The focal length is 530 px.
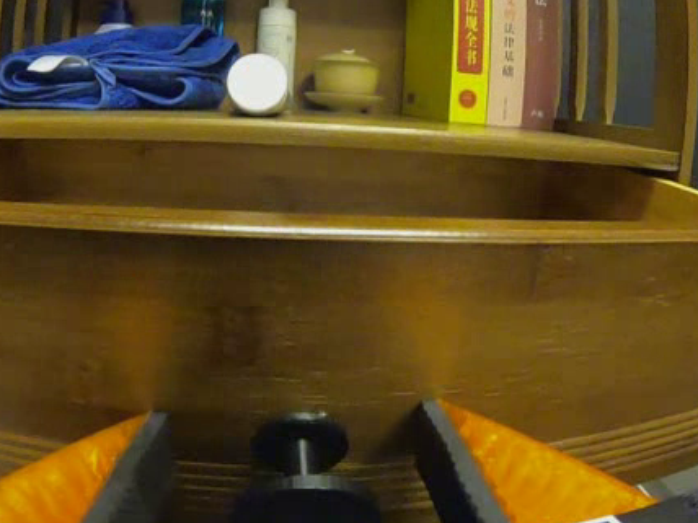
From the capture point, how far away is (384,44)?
0.645m

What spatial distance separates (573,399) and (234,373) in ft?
0.387

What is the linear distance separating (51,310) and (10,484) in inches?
2.39

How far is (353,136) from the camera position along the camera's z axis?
31.4cm

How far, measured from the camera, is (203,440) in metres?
0.159

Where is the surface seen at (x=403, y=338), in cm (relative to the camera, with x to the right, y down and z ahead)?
(1.6, 2.5, 15.2)

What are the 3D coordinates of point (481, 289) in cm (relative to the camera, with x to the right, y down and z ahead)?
(3.8, 1.0, 14.9)

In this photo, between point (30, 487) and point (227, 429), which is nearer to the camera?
point (30, 487)

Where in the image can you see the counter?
[145,127]

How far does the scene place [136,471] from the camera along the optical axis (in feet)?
0.368

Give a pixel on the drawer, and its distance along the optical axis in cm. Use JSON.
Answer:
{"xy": [276, 320], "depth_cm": 14.4}

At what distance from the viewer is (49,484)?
100 mm

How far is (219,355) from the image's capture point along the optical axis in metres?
0.147

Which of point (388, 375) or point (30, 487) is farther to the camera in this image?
point (388, 375)

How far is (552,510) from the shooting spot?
0.311 ft

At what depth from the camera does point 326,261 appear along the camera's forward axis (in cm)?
13.9

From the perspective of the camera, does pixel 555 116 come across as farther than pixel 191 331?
Yes

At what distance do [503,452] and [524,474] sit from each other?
1.4 centimetres

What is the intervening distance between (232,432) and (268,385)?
25 millimetres
